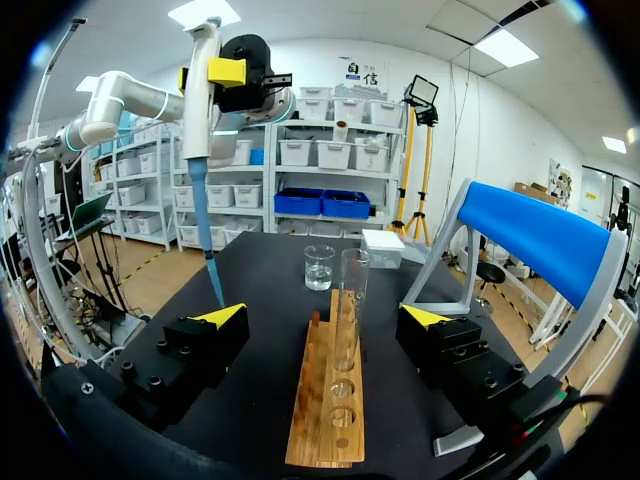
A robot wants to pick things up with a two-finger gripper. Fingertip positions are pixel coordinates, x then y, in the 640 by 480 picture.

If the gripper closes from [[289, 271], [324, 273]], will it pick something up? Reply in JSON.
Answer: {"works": false, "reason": "slips"}

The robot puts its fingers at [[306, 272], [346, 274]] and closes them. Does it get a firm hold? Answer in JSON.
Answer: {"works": false, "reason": "slips"}

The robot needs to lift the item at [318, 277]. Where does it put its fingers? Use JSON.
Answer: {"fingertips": [[299, 268], [338, 270]]}

